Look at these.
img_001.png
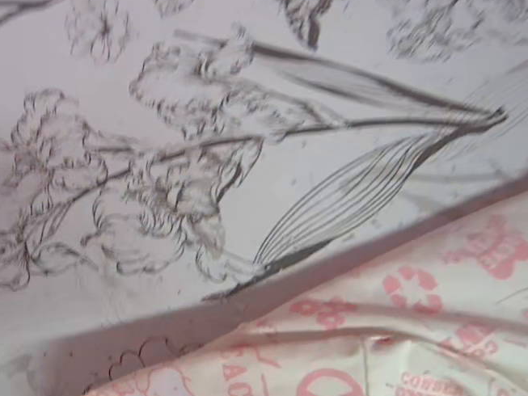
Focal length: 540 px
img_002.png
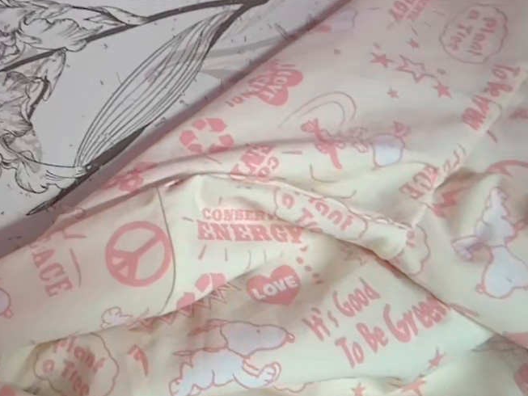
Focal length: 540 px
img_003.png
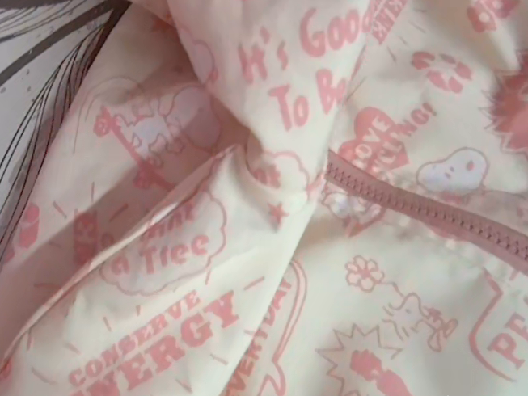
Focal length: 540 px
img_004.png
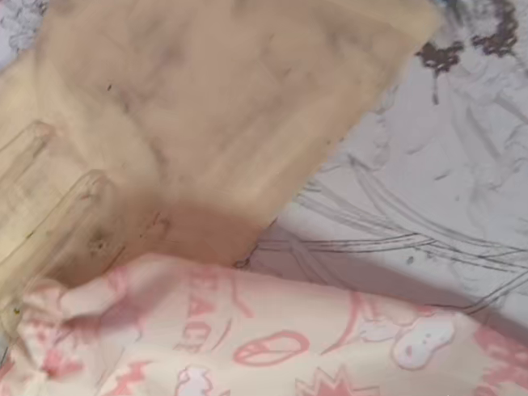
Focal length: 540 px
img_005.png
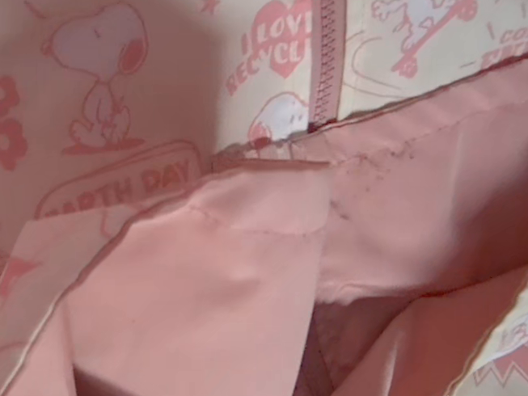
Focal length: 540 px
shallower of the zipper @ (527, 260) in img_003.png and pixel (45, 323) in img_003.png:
pixel (45, 323) in img_003.png
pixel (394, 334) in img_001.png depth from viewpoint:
32.5 cm
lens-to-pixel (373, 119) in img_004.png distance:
27.7 cm
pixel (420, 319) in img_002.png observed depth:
32.2 cm
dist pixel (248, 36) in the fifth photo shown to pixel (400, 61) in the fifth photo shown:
7.2 cm
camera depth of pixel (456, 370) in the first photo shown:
32.2 cm
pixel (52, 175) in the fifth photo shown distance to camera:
18.5 cm
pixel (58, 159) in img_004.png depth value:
22.5 cm
